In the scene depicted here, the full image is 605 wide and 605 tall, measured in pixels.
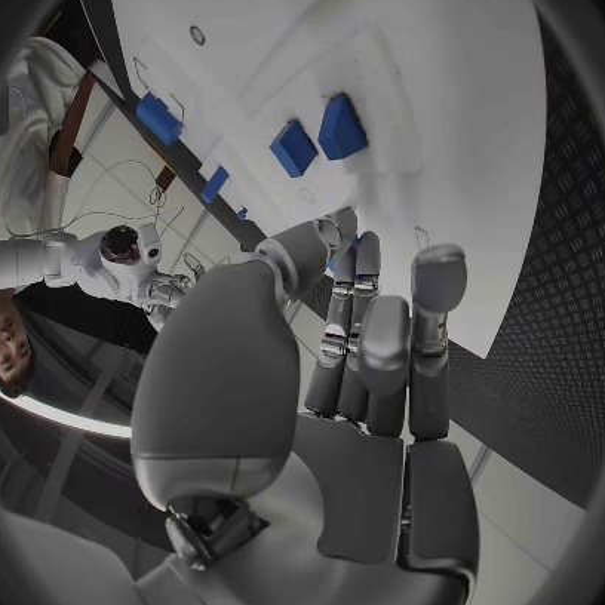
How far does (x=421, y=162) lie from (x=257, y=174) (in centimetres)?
16.4

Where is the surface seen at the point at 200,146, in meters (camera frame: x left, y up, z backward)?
(0.137, 0.170, -0.220)

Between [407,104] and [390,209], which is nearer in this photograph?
[407,104]

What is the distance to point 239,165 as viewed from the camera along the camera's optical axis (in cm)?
18.7

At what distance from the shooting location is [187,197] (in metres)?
1.331

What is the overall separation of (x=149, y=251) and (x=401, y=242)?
0.311m

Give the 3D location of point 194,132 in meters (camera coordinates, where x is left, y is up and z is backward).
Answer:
(0.135, 0.172, -0.197)

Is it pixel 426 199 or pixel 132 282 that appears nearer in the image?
pixel 426 199

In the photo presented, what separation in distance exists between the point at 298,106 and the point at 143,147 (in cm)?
165.7

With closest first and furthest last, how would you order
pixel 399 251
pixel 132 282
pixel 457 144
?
pixel 457 144 → pixel 399 251 → pixel 132 282

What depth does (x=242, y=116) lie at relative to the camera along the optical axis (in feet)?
0.412

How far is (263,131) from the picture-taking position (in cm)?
11.9

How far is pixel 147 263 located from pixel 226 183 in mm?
149

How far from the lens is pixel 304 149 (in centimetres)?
9.9

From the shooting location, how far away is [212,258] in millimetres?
1667

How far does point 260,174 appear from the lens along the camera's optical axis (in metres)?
0.185

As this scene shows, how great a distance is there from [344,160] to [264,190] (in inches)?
5.44

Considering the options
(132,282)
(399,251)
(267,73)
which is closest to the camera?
(267,73)

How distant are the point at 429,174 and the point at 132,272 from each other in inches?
13.81

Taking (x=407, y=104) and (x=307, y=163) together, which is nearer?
(x=407, y=104)

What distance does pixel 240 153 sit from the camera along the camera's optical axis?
17.3cm

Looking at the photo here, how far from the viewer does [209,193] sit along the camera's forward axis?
0.205 meters

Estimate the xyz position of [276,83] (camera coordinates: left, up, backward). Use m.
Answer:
(0.014, 0.096, -0.084)
